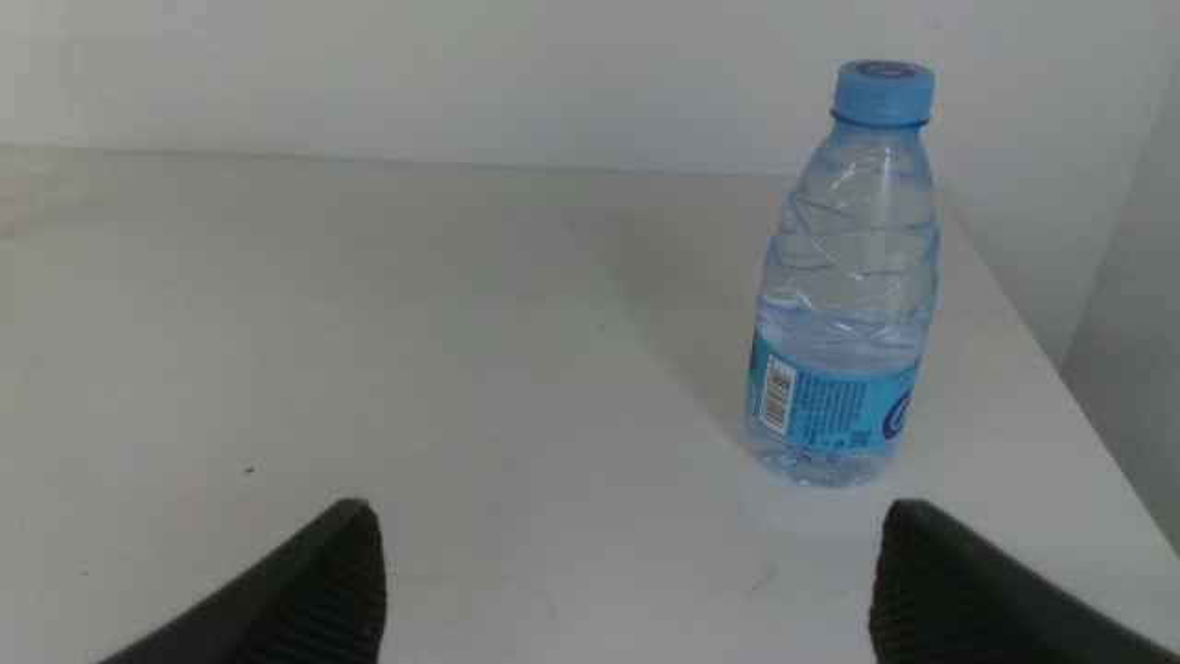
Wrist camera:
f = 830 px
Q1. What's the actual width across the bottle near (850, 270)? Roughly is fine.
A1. I'd estimate 62 millimetres.

